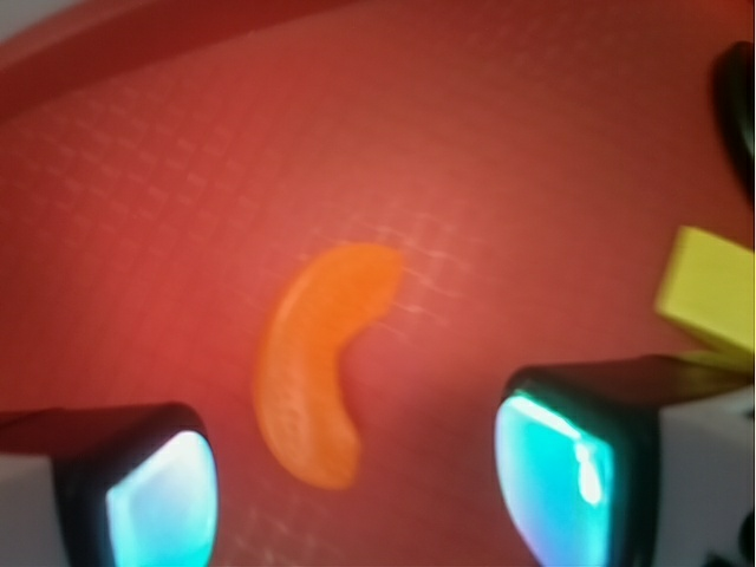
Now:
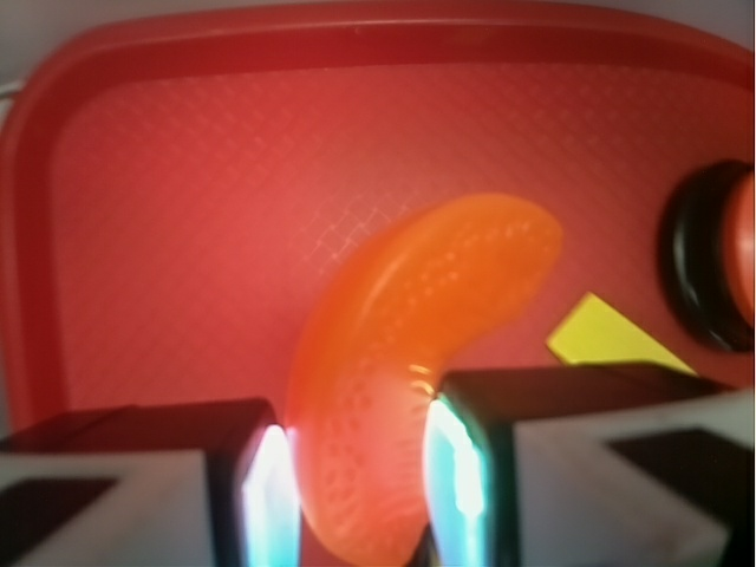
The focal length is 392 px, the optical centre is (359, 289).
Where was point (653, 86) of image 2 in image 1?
out of view
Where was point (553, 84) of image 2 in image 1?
out of view
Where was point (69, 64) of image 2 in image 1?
out of view
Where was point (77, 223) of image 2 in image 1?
out of view
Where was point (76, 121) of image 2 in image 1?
out of view
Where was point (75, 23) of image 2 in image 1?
out of view
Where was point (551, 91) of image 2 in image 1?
out of view
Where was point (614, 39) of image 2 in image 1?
out of view
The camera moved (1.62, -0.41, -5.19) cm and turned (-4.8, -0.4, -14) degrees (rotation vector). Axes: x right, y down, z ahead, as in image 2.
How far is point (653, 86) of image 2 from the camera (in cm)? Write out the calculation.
In image 1: out of view, so can't triangulate
Depth by eye ≈ 16.5 cm
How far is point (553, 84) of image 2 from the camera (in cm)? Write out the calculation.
In image 1: out of view, so can't triangulate
Depth by eye ≈ 16.4 cm
